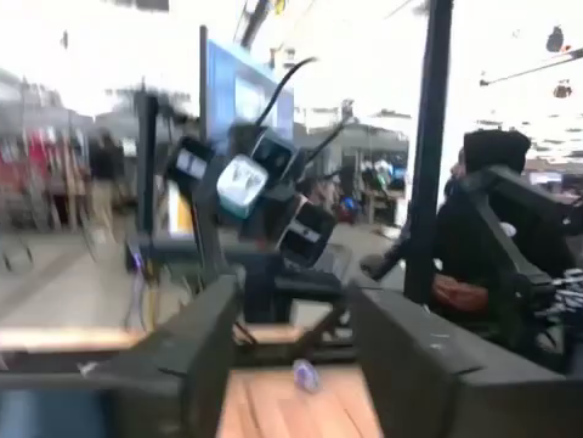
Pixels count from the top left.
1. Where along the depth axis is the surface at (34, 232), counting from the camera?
The camera is 4271 millimeters from the surface at (34, 232).
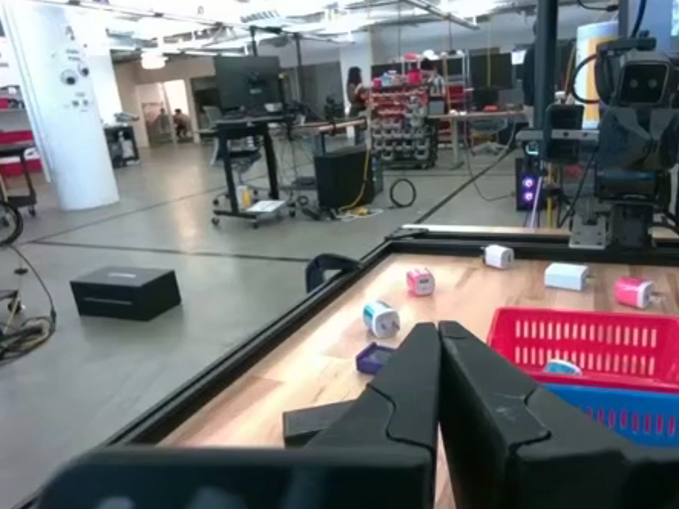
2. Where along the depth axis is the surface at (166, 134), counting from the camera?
The camera is 5817 millimeters from the surface at (166, 134).
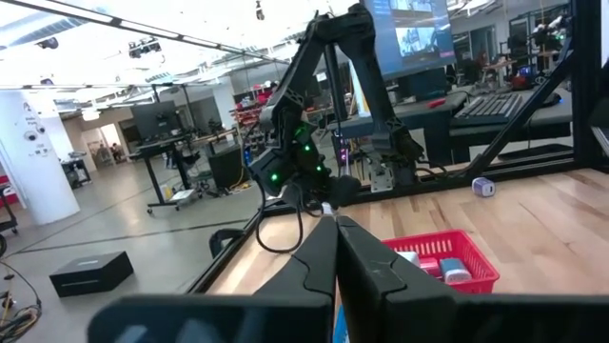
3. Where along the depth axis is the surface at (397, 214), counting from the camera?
The camera is 625 millimeters from the surface at (397, 214).
